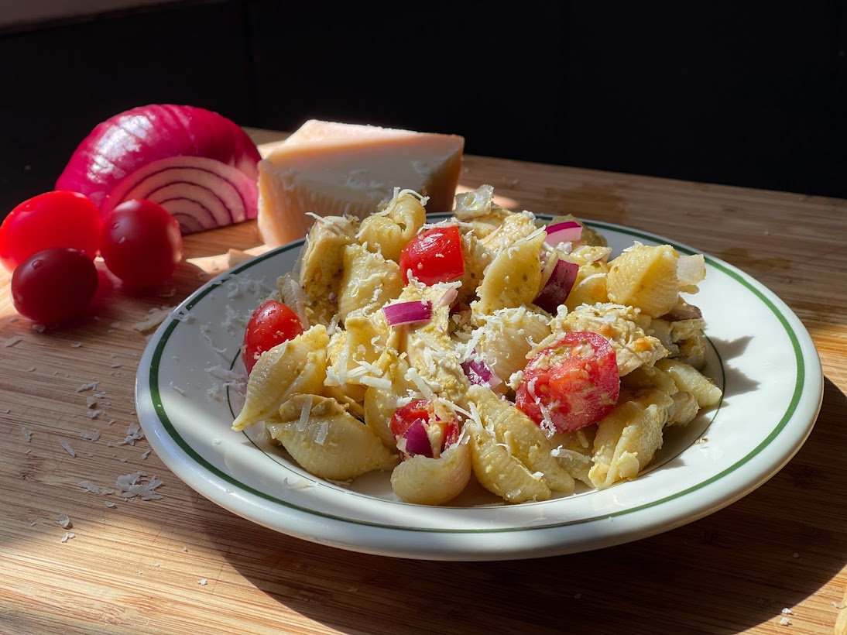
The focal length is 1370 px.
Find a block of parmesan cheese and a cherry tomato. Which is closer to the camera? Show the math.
Block of parmesan cheese: pixel (351, 173), depth ≈ 66.5 cm
Cherry tomato: pixel (570, 382), depth ≈ 42.9 cm
Depths: 42.9 < 66.5
Closer to the camera: cherry tomato
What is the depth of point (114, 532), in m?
0.451
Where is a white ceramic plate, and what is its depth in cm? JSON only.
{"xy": [477, 523], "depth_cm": 39.5}
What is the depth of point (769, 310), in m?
0.495
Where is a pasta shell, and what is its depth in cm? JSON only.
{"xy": [327, 438], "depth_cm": 43.4}
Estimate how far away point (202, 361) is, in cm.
49.1
